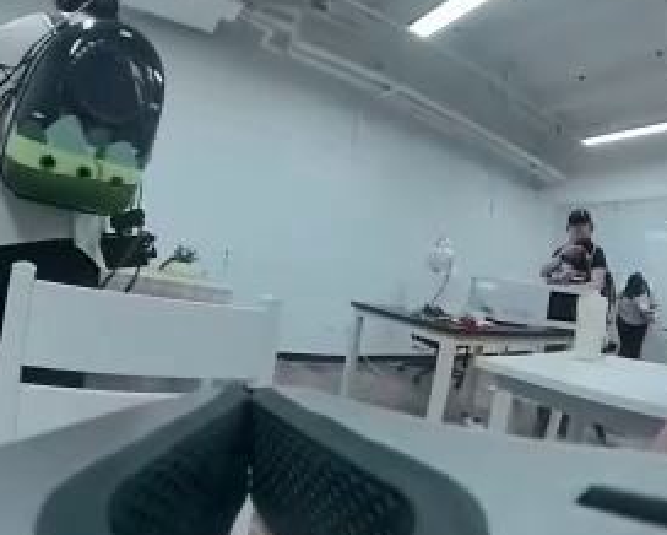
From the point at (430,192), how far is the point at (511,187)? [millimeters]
about 1831 mm
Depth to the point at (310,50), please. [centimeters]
about 284.4 cm
